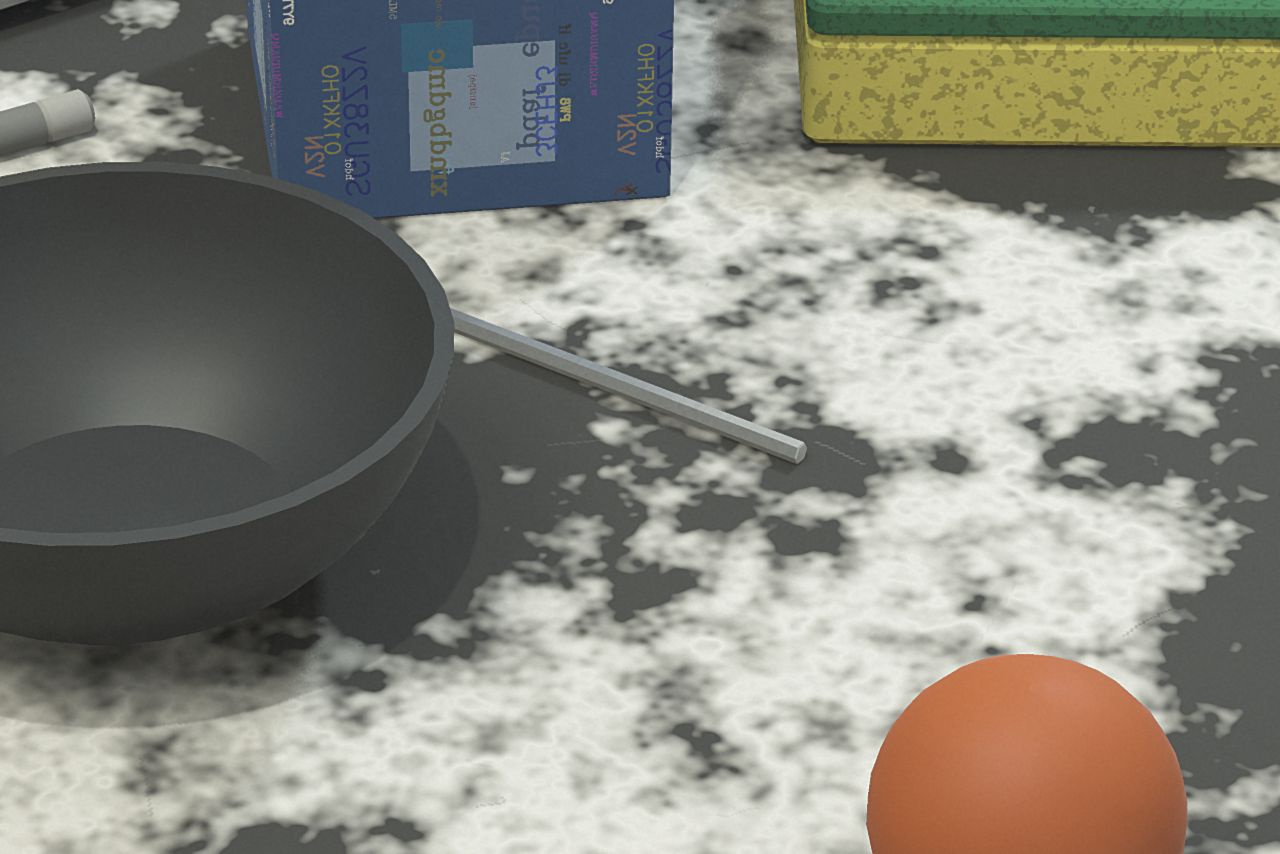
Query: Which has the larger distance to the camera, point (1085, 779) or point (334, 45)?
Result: point (334, 45)
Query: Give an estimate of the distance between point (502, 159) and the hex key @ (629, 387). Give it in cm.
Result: 6.2
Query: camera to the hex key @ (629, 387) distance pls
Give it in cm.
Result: 66.7
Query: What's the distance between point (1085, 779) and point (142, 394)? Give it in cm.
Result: 19.1
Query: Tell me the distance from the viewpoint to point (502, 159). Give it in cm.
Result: 71.0
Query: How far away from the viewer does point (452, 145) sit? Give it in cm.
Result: 70.7
